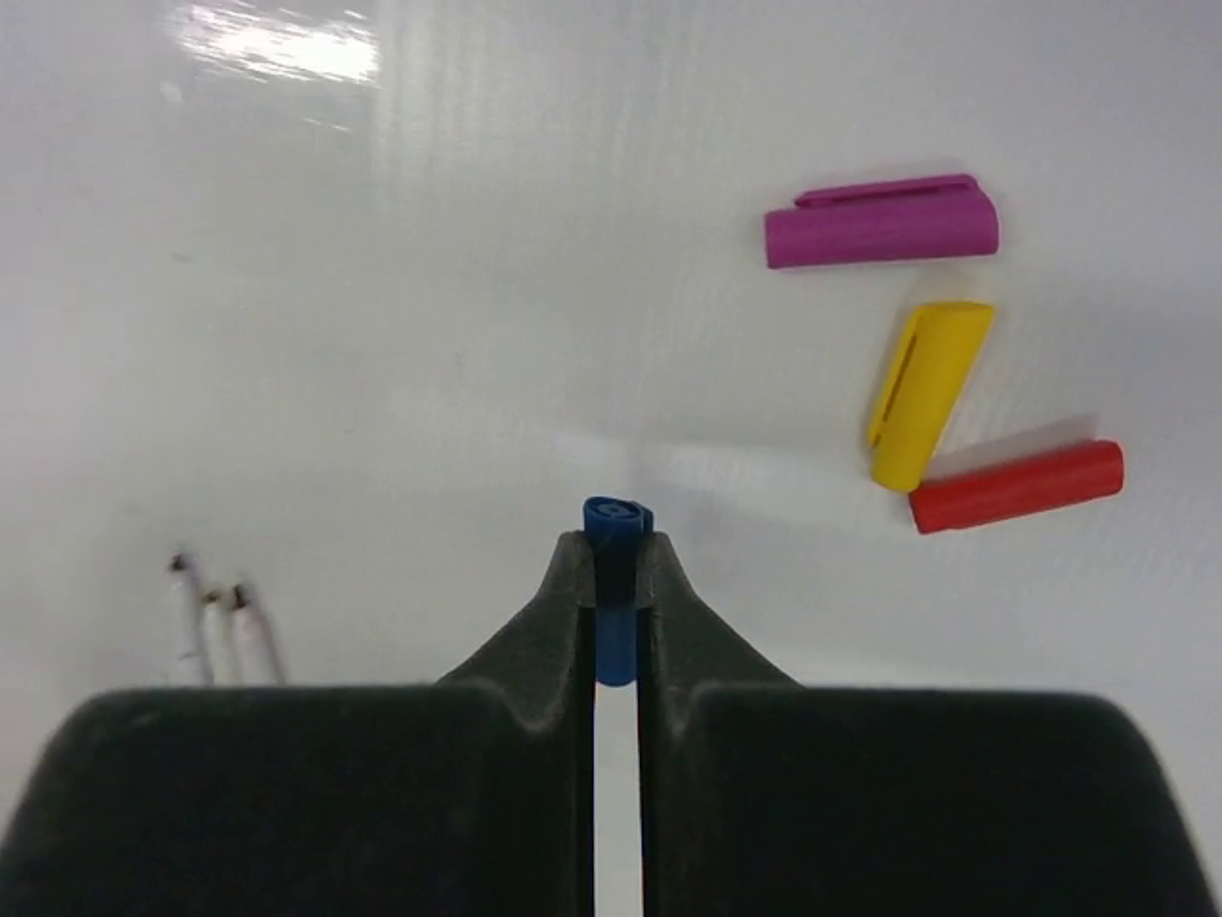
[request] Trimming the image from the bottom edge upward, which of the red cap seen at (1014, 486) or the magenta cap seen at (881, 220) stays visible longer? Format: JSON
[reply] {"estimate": "the magenta cap"}
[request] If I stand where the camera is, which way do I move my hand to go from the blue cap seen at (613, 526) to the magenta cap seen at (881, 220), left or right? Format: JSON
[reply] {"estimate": "right"}
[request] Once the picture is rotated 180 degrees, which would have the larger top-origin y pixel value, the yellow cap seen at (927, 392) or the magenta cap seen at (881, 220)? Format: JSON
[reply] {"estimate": "the magenta cap"}
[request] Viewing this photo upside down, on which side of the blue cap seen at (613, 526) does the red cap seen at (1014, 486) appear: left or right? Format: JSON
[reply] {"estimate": "left"}
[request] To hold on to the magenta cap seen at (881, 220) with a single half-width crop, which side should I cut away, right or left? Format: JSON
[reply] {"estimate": "left"}
